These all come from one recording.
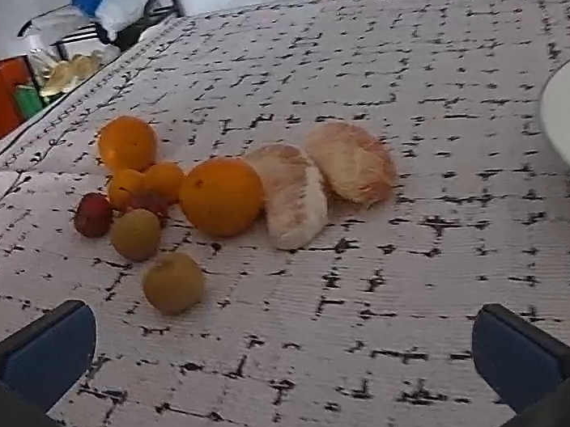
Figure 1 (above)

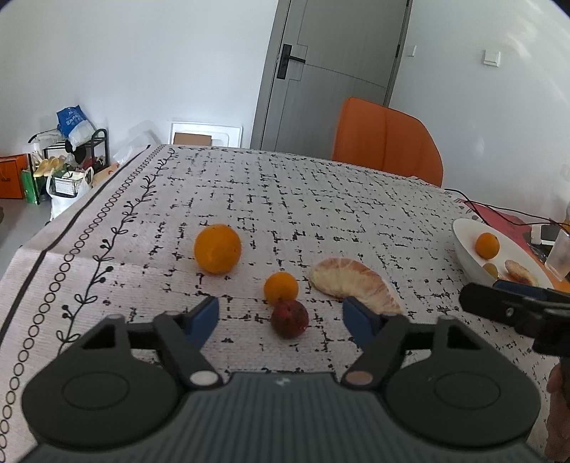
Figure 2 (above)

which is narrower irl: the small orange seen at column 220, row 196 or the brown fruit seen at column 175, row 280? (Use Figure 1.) brown fruit
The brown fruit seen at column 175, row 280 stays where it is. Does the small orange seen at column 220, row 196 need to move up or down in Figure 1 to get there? down
